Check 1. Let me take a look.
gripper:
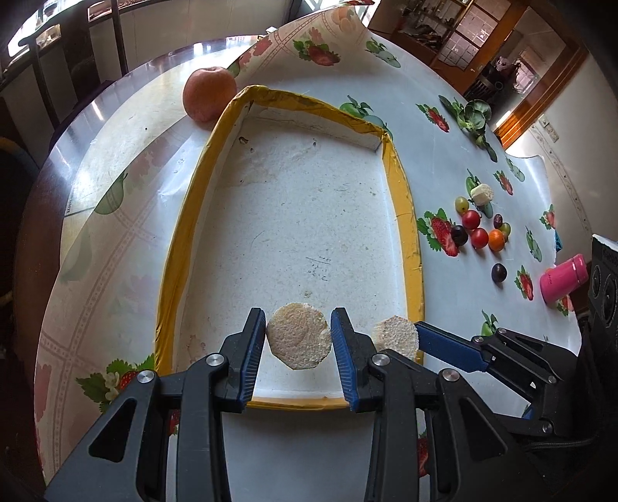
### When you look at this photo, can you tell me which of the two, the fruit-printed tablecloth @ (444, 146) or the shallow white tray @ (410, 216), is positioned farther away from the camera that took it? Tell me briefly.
The fruit-printed tablecloth lies farther out.

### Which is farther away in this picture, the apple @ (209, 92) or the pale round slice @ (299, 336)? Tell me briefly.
the apple

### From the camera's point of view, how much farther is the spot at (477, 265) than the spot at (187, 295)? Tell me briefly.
It's 10.4 centimetres farther away.

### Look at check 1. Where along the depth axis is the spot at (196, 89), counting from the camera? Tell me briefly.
The camera is 20.1 centimetres from the spot at (196, 89).

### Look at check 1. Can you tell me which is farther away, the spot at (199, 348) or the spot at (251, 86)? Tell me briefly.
The spot at (251, 86).

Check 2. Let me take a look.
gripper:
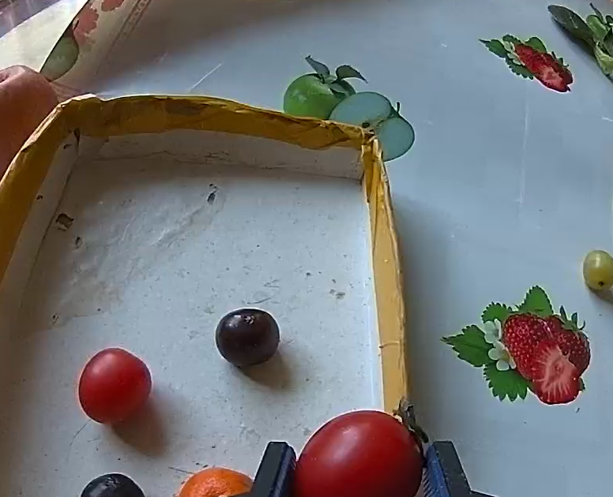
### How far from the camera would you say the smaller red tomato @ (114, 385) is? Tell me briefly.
About 17.9 centimetres.

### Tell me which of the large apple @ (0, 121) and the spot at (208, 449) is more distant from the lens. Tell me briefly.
The large apple @ (0, 121), by depth.

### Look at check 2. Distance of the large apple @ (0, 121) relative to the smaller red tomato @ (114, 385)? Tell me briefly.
17.5 centimetres or so.

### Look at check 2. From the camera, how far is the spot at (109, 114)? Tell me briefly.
25.3 centimetres.

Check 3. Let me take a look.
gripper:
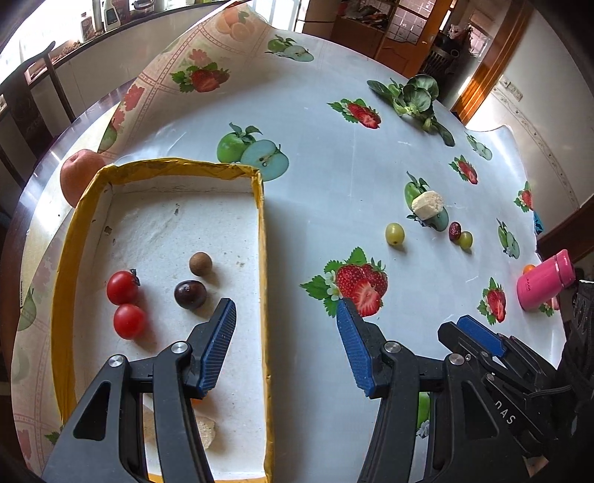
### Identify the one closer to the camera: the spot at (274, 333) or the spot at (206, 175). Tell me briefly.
The closer one is the spot at (274, 333).

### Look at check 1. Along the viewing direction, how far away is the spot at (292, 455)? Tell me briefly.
Around 13.7 centimetres.

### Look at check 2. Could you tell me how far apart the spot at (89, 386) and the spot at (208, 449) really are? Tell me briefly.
About 5.7 centimetres apart.

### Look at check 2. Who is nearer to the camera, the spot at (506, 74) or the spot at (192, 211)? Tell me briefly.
The spot at (192, 211).

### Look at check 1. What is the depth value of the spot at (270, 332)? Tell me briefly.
It's about 11.8 centimetres away.

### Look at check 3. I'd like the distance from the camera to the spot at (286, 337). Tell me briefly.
I'd estimate 18.9 centimetres.

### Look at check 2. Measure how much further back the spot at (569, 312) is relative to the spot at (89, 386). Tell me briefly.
About 8.4 centimetres further away.

